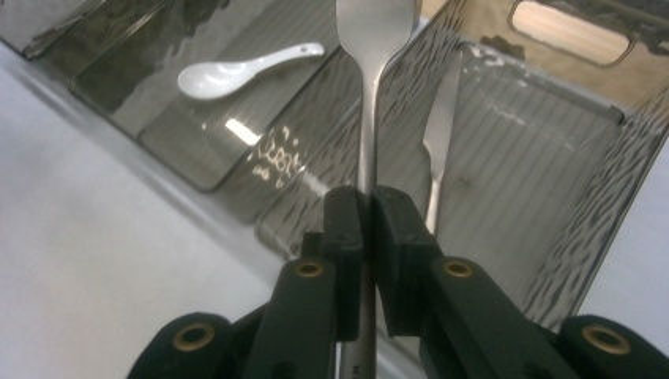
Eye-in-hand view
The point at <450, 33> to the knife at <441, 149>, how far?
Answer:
102 millimeters
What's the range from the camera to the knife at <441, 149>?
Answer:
278 millimeters
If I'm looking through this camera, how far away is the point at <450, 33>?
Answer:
291 millimeters
